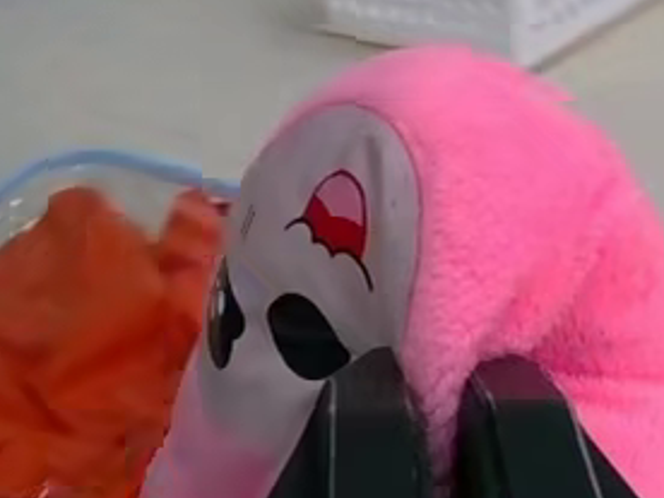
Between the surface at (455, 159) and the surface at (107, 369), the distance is twenty-two centimetres.
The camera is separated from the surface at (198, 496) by fourteen centimetres.
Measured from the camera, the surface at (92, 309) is thirty-one centimetres away.
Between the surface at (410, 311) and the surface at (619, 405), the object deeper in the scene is the surface at (619, 405).
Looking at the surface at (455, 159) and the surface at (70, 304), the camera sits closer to the surface at (455, 159).
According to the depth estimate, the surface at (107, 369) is twenty-nine centimetres from the camera.
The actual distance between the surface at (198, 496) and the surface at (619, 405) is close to six centimetres.
